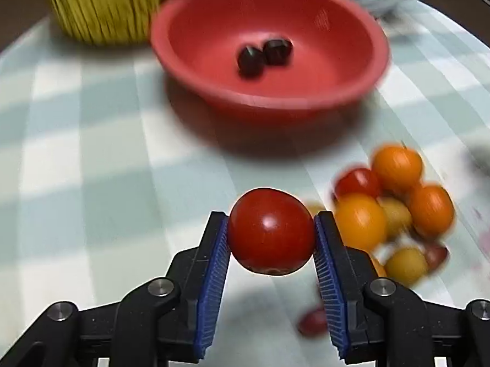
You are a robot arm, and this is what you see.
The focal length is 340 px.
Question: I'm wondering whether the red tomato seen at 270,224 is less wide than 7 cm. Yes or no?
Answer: Yes

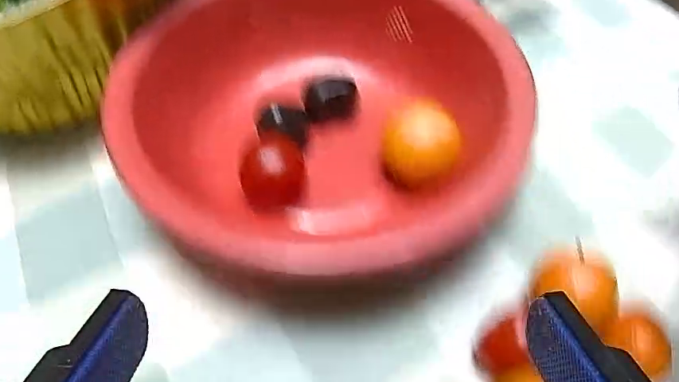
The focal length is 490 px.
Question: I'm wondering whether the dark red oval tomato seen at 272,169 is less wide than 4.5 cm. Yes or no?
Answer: Yes

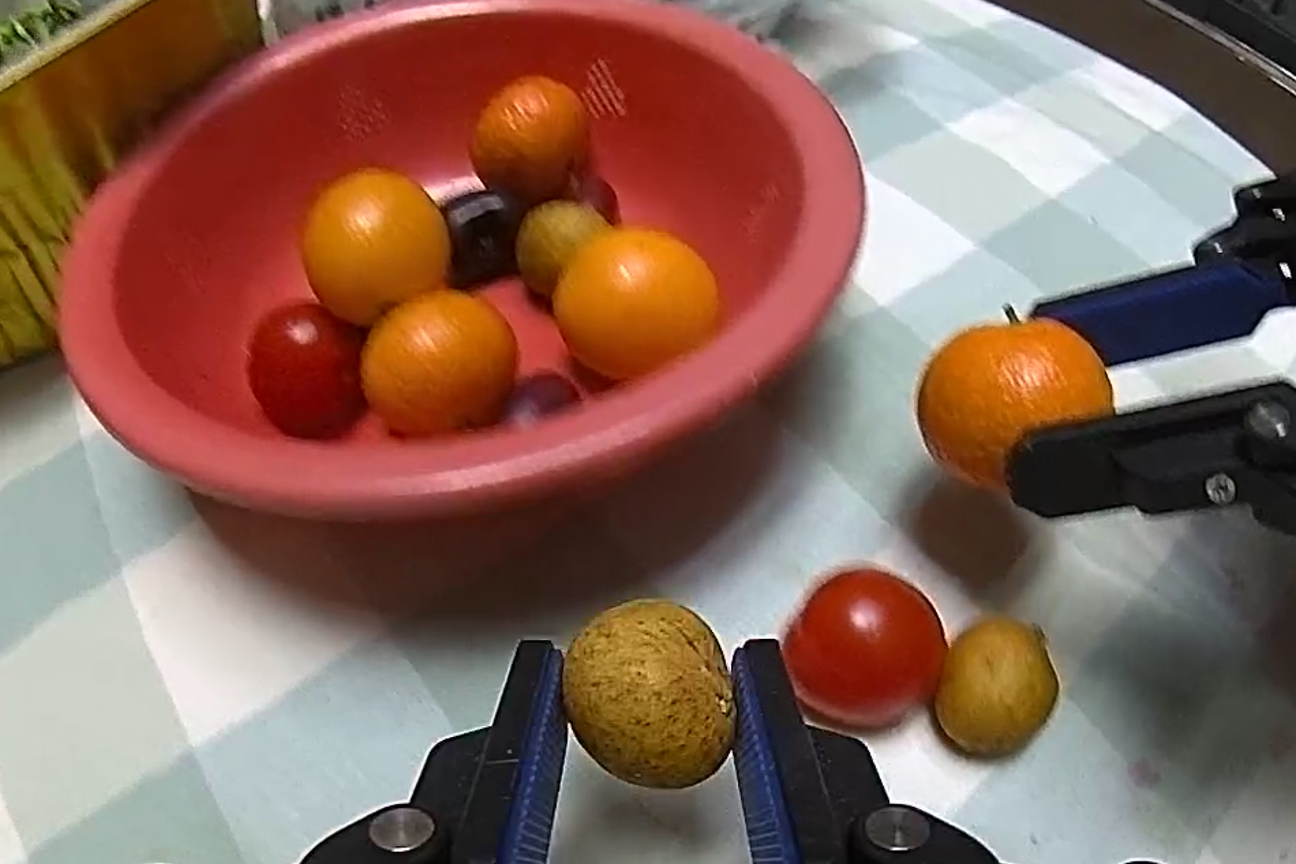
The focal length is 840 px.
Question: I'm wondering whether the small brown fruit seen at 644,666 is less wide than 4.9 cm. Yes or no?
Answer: Yes

